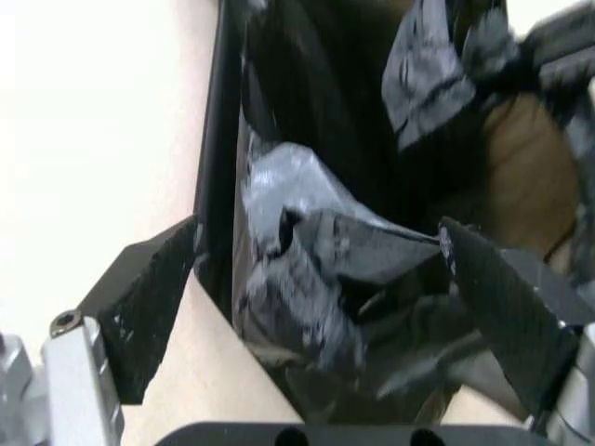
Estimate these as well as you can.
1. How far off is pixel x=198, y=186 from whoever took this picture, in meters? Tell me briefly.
From the viewpoint of this photo, pixel x=198, y=186 is 0.236 meters away.
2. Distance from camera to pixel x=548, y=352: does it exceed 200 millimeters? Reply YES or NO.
NO
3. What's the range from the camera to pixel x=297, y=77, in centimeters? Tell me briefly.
Along the camera's viewing axis, pixel x=297, y=77 is 24.7 centimeters out.
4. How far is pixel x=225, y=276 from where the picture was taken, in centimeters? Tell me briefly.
Looking through the camera, pixel x=225, y=276 is about 24.2 centimeters away.
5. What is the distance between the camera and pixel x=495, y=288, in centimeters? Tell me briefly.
The estimated depth of pixel x=495, y=288 from the camera is 9.5 centimeters.
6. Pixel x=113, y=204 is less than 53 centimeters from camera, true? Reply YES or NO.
YES
